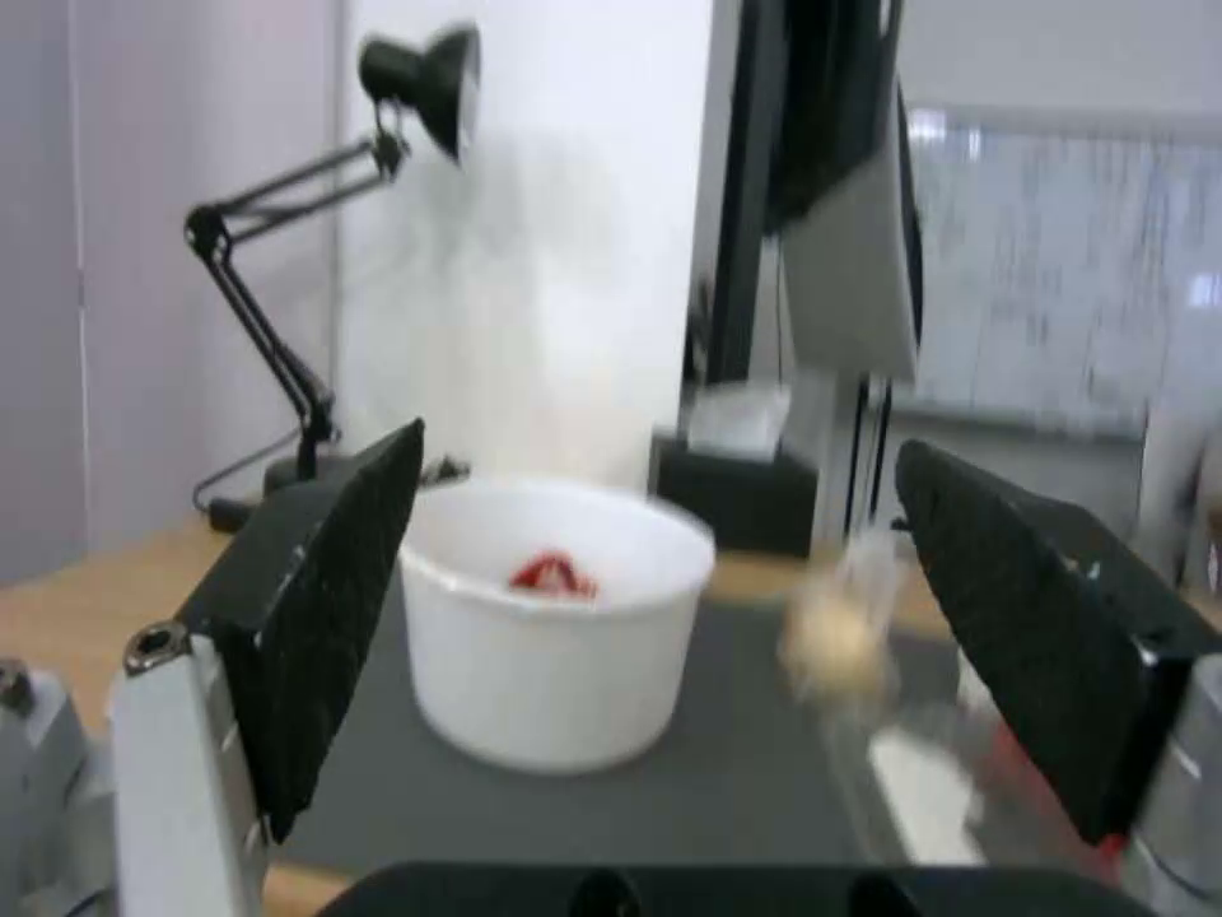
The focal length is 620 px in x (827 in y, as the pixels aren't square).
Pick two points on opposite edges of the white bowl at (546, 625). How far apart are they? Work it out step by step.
Real span ~ 17.8 cm
Opposite edges: (406, 602), (687, 649)
Apparent span = sqrt((687 - 406)**2 + (649 - 602)**2) = 285 px
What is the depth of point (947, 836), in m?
0.341
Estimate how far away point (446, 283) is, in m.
0.951
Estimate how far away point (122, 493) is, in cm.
103.0
